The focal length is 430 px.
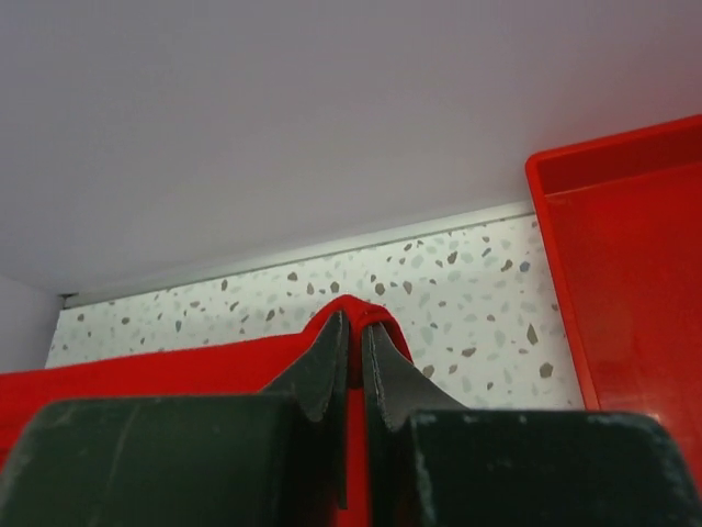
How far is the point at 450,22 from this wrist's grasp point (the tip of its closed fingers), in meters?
0.342

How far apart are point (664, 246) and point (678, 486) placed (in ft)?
1.945

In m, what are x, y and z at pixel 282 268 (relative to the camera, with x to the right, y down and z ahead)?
(-0.125, -0.003, 0.698)

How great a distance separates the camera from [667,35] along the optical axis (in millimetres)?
400

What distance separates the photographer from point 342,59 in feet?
1.347

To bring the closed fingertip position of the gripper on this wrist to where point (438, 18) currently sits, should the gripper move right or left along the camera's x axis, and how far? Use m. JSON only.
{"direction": "right", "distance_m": 0.071}

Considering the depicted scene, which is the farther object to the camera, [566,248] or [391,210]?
[391,210]

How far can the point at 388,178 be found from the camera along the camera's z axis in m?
0.570

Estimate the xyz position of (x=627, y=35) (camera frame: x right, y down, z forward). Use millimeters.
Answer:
(251, -219, 398)

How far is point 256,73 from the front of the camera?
0.420 meters

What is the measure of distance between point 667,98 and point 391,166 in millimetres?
314

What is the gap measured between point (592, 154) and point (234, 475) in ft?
1.940

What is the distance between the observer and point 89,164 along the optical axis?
1.715ft

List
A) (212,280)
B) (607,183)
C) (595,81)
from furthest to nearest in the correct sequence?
1. (212,280)
2. (607,183)
3. (595,81)

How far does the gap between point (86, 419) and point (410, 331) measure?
561 millimetres

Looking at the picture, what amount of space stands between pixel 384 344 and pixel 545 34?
0.404m

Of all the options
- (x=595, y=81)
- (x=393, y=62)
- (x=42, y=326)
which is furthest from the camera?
(x=42, y=326)

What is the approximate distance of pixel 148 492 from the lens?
0.030 meters

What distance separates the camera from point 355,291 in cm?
63.4

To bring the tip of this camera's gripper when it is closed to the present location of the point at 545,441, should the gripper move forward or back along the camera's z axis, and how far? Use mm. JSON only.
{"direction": "back", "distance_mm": 118}

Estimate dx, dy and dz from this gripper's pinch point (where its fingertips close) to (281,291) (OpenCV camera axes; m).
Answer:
(-0.122, 0.015, 0.530)

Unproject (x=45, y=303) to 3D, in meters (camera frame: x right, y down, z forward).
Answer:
(-0.627, 0.066, 0.851)

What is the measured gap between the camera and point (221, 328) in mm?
688

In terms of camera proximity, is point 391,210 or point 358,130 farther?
point 391,210

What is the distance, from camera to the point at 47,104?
443 millimetres

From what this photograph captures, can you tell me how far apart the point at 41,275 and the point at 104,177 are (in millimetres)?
367

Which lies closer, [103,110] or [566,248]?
[103,110]
